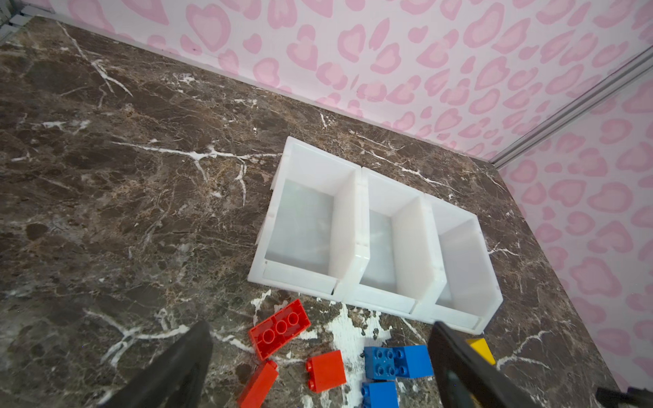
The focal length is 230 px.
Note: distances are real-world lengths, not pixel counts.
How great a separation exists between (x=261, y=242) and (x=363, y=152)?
1.113 ft

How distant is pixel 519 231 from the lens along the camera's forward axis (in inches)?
24.14

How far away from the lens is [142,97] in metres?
0.356

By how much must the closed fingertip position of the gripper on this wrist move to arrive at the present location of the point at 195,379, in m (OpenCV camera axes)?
(-0.044, 0.009, -0.011)

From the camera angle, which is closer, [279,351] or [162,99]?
[279,351]

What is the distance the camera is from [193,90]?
1.317ft

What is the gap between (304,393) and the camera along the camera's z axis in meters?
0.256

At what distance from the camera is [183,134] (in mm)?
353

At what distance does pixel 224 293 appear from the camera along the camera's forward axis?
272 millimetres

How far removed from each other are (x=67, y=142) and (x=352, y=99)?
51.0 centimetres

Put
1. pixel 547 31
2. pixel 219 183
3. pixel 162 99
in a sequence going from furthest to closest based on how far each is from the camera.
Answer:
pixel 547 31
pixel 162 99
pixel 219 183

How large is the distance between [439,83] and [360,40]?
8.95 inches

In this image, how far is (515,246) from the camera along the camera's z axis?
1.874ft

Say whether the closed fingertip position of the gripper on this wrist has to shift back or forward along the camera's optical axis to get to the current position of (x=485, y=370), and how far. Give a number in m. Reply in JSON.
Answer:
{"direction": "back", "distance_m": 0.028}

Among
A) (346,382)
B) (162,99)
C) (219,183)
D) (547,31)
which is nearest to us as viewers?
(346,382)

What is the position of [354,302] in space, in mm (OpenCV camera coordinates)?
(46, 120, 296)

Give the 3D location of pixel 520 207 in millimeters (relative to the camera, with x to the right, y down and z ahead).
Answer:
(642, 14, 726)

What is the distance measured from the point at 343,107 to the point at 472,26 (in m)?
0.291

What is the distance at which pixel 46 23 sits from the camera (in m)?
0.352

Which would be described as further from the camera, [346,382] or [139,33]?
[139,33]

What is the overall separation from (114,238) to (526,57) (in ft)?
2.678

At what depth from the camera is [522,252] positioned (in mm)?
572

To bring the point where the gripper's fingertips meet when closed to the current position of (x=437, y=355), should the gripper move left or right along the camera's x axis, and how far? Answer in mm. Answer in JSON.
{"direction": "right", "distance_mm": 46}

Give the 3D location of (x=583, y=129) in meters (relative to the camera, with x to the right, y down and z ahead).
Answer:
(0.714, -0.185, 0.616)

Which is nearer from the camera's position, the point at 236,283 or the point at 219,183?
the point at 236,283

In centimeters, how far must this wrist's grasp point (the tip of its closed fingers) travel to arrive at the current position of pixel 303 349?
21.6

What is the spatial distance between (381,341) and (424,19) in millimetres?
538
